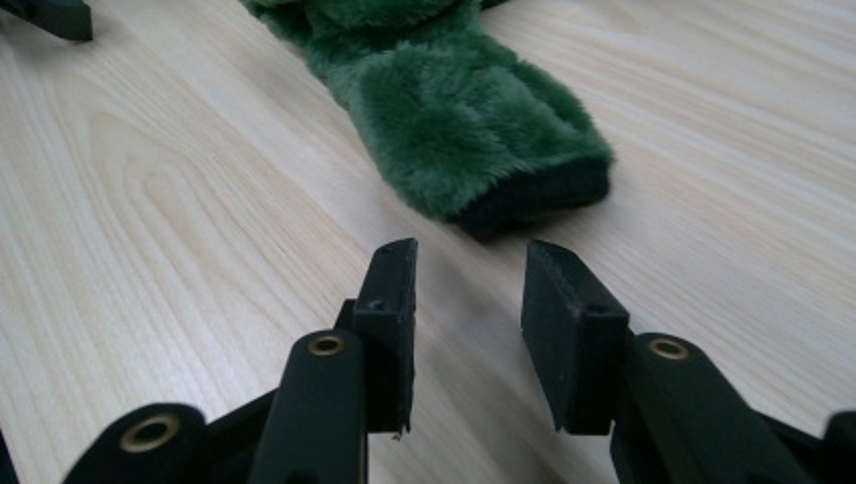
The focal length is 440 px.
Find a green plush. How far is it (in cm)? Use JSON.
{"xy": [491, 154], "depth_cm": 11.6}
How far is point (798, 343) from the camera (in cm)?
10.6
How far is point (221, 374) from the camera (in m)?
0.124
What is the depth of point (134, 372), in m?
0.128
